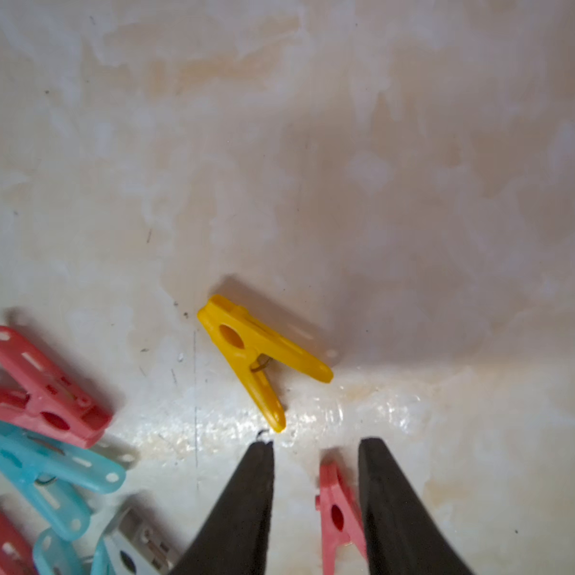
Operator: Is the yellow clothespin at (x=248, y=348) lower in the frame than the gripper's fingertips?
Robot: No
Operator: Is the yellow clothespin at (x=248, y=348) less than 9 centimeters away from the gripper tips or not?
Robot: Yes
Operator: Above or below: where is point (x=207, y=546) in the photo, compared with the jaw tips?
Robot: Below
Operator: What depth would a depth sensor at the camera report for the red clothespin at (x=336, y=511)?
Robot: 13.5 centimeters
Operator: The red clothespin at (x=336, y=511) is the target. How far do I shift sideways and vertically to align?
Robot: 0.6 centimeters to the right and 5.2 centimeters down
